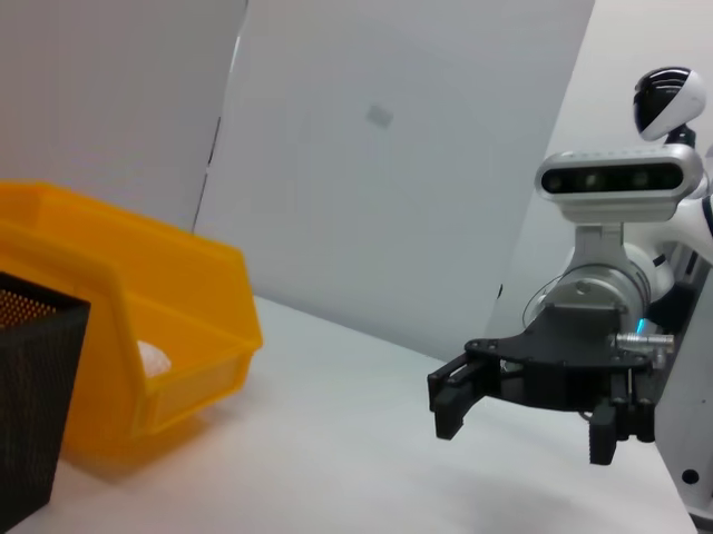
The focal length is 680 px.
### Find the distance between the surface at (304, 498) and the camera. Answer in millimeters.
418mm.

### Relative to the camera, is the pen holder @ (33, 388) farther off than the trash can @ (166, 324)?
No.

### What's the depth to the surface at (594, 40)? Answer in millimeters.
2433mm.

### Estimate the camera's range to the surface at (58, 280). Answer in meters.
0.382m.

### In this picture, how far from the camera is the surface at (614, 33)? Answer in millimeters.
2419mm.

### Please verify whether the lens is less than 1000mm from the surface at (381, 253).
Yes.

